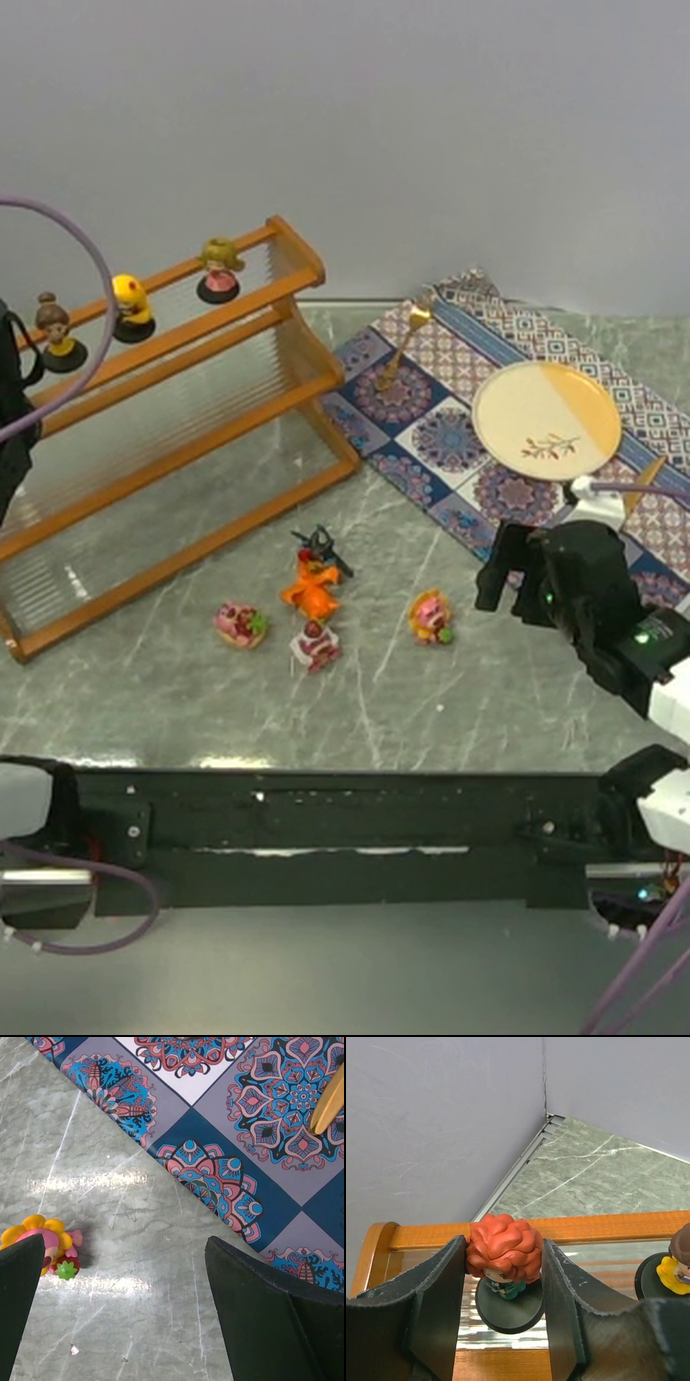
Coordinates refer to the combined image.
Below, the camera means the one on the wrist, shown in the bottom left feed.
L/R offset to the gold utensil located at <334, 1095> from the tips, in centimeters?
15.0 centimeters right
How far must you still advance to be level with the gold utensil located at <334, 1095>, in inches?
4.3 inches
